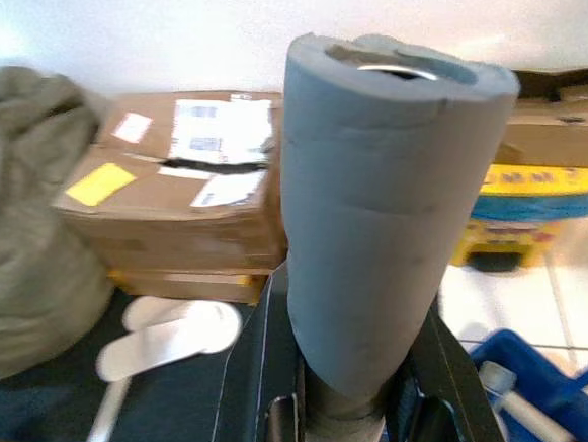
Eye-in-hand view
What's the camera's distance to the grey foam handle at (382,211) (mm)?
About 63 mm.

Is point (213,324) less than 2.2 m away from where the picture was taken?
Yes.

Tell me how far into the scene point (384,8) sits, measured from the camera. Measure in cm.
About 64.0 cm.

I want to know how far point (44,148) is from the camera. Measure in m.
0.761 m from the camera.

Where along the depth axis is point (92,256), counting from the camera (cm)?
81.8 cm or so.

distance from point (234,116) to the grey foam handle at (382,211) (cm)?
I get 77.9 cm.

